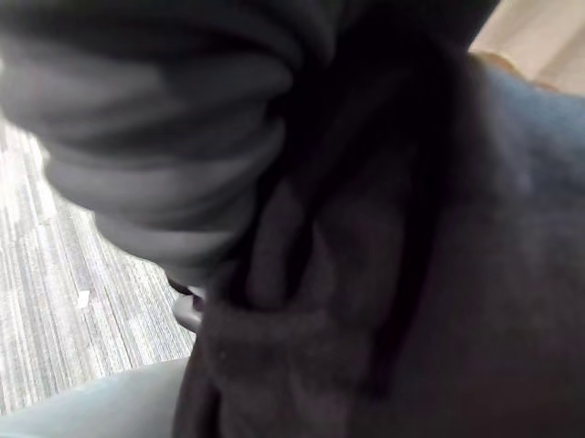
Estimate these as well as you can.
### Not the pixel distance, the real one: how far is the surface at (169, 342) from the surface at (93, 369), in inches?
5.9 inches

### Which is farther away in this picture, the surface at (172, 302) or the surface at (432, 320)?
the surface at (172, 302)

### Order the surface at (261, 338) and the surface at (93, 369) by distance to the camera: which is closest?
the surface at (261, 338)

